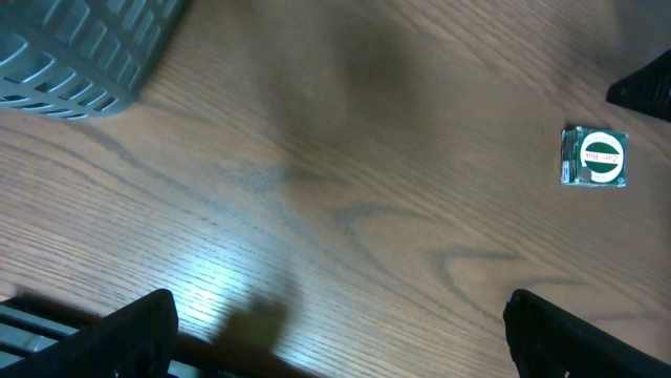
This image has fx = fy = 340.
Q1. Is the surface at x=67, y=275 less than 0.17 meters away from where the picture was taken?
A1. Nope.

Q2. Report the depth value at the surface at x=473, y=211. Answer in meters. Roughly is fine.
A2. Around 0.37 meters.

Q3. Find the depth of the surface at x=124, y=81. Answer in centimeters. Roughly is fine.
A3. Around 26 centimeters.

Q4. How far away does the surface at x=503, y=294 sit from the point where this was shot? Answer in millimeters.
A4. Around 369 millimeters.

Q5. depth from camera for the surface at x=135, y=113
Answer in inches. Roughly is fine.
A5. Around 12 inches.

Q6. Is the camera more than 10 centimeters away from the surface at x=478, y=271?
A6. Yep.

